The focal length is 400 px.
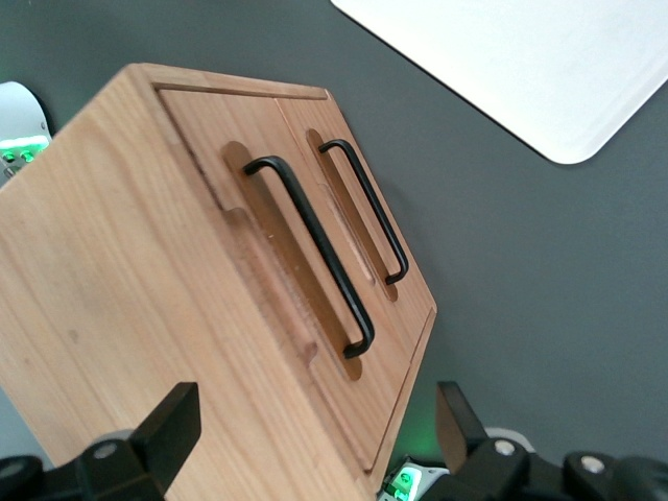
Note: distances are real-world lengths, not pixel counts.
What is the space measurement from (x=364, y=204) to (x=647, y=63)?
12.65 inches

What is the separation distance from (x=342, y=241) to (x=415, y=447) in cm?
45.5

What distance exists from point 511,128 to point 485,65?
0.258ft

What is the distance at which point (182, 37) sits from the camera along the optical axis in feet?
1.932

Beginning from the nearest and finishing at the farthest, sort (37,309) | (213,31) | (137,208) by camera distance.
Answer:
(137,208) < (37,309) < (213,31)

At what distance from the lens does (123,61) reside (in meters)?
0.641

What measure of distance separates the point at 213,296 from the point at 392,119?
35.7 centimetres

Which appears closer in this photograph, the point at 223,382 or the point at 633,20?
the point at 223,382

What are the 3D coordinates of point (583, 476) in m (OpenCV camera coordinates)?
(0.052, 0.048, 0.085)

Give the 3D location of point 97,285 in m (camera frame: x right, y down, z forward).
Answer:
(-0.180, 0.026, 0.297)

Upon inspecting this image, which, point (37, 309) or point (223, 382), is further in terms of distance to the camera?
point (37, 309)

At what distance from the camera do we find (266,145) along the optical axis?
0.345 metres

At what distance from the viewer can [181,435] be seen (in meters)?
0.124

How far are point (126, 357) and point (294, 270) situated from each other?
5.82 inches

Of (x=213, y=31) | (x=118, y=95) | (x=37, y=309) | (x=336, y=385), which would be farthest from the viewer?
(x=213, y=31)

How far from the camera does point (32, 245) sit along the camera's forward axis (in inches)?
12.18

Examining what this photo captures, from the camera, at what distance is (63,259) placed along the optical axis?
0.992ft

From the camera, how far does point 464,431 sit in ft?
0.347

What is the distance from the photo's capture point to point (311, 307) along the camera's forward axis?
0.309 metres

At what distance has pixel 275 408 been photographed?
0.896 ft

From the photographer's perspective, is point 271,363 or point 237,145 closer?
point 271,363

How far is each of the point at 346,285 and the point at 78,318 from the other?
21.4 cm

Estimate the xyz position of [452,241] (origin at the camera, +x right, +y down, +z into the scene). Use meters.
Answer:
(0.152, -0.012, 0.540)
